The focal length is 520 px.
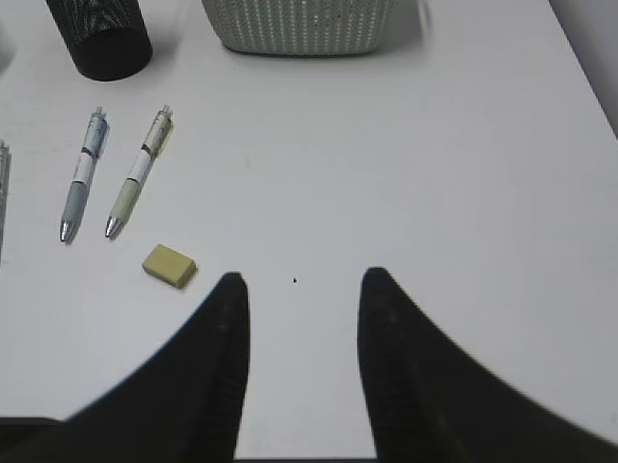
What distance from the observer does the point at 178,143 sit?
18.04 inches

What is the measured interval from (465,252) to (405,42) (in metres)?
0.258

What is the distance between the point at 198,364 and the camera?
0.081m

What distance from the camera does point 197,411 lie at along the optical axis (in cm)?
6.9

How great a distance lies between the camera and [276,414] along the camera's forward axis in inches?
12.85

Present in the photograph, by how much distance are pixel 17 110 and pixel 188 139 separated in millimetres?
168

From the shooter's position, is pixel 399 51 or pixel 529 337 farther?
pixel 399 51

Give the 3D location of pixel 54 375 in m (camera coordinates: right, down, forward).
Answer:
(-0.164, 0.092, 0.344)

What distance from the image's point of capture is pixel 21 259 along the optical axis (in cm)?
39.3

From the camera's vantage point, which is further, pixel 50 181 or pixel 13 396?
pixel 50 181

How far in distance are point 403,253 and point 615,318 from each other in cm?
14.6

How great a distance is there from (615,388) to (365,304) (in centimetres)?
29.7

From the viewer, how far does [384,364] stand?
0.097 m

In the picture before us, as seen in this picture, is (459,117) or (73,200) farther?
(459,117)

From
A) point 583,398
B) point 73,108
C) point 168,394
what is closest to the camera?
point 168,394

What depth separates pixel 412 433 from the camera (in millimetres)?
78

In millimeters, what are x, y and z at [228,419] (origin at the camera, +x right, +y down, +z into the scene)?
(-14, 33, 96)

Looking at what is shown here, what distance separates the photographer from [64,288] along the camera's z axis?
0.378 metres

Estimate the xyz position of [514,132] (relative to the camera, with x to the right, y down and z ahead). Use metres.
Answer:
(0.181, -0.087, 0.456)

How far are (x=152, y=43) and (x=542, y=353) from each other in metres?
0.463

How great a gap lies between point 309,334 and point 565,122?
0.303 metres

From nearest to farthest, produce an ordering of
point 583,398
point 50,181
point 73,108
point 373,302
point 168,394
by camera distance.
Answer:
point 168,394
point 373,302
point 583,398
point 50,181
point 73,108

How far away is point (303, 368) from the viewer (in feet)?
1.122
